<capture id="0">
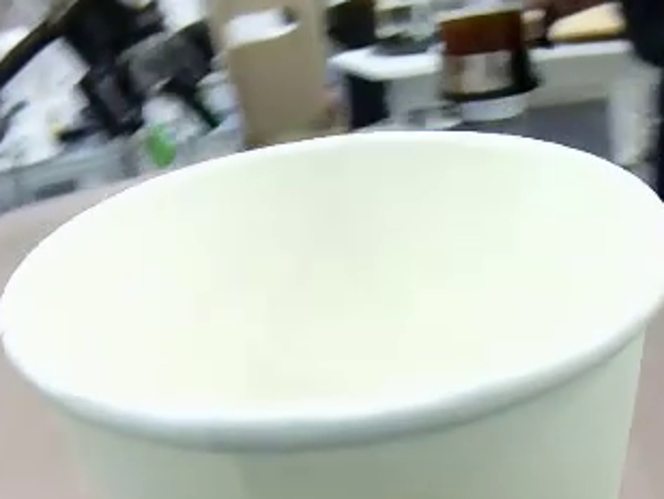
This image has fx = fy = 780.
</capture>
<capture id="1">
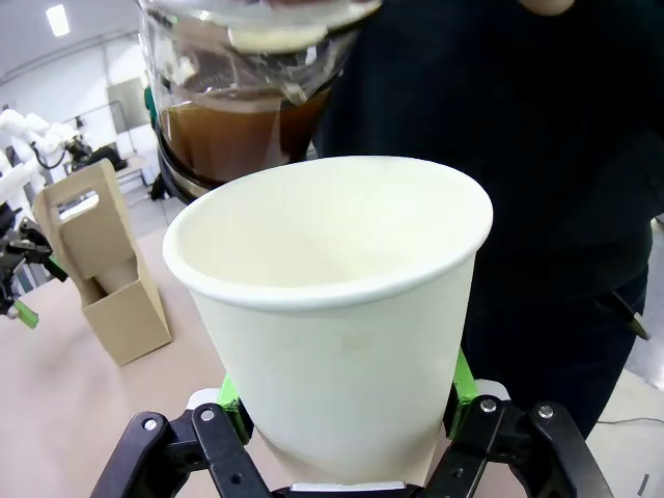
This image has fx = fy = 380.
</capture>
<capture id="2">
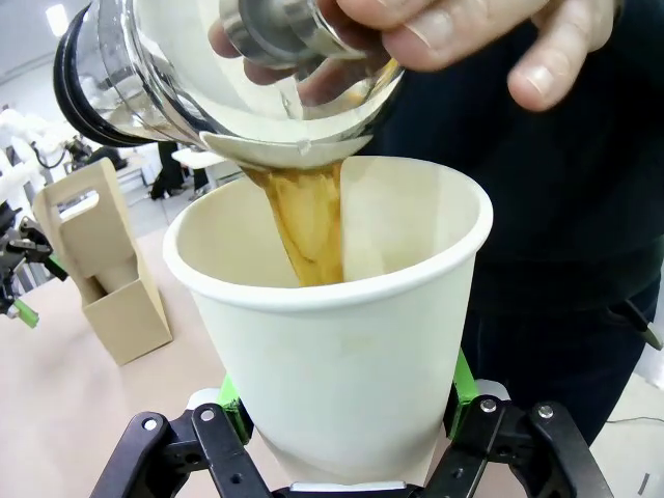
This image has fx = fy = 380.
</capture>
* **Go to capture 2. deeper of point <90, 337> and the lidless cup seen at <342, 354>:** point <90, 337>
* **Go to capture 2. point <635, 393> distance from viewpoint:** 101 cm
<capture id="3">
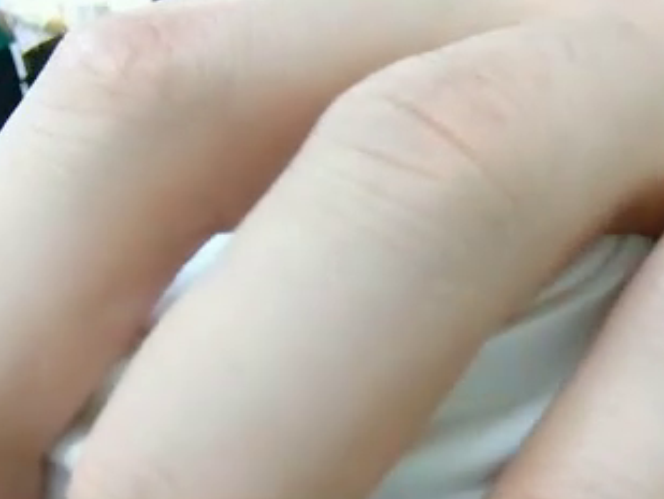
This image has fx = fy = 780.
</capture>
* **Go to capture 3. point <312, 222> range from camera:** 6 cm
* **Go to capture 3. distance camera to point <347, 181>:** 6 cm
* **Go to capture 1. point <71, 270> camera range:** 40 cm
